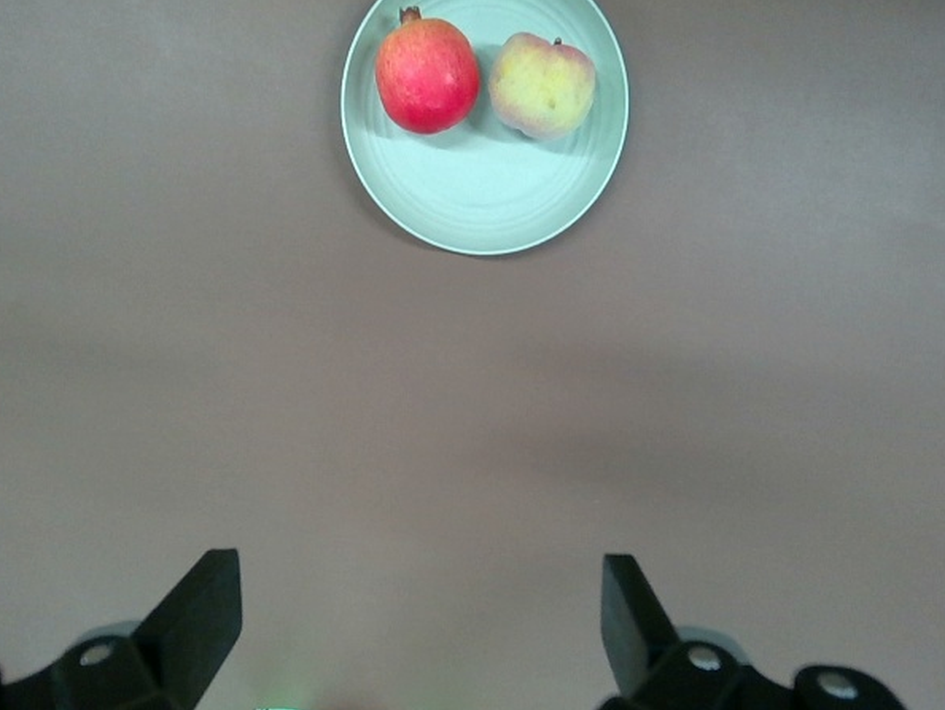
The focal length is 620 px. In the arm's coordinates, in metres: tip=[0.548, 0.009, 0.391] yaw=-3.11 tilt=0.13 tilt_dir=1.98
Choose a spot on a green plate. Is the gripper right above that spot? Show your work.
Green plate: at (479, 198)
Going straight down, the gripper lands at: (428, 308)
Offset right in the image ≈ 0.045 m
Offset up in the image ≈ 0.094 m
Image right, in the arm's axes = (cos(yaw), sin(yaw)) = (cos(-3.11), sin(-3.11)) = (-1.000, -0.032)
Image up, in the arm's axes = (-sin(yaw), cos(yaw)) = (0.032, -1.000)
Move = offset right × image right + offset up × image up = 0.045 × (-1.000, -0.032) + 0.094 × (0.032, -1.000) = (-0.042, -0.095) m
Target = tip + move = (0.548, 0.009) + (-0.042, -0.095) = (0.506, -0.086) m
Distance to move = √((-0.042)² + (-0.095)²) = 0.104 m
Lined up (within 0.02 m)? 0.104 ≥ 0.02, so no
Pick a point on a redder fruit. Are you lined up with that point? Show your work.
Redder fruit: at (427, 75)
Going straight down, the gripper lands at: (428, 308)
Offset right in the image ≈ 0.004 m
Offset up in the image ≈ 0.178 m
Image right, in the arm's axes = (cos(yaw), sin(yaw)) = (cos(-3.11), sin(-3.11)) = (-1.000, -0.032)
Image up, in the arm's axes = (-sin(yaw), cos(yaw)) = (0.032, -1.000)
Move = offset right × image right + offset up × image up = 0.004 × (-1.000, -0.032) + 0.178 × (0.032, -1.000) = (0.002, -0.178) m
Target = tip + move = (0.548, 0.009) + (0.002, -0.178) = (0.550, -0.169) m
Distance to move = √(0.002² + (-0.178)²) = 0.178 m
Lined up (within 0.02 m)? 0.178 ≥ 0.02, so no
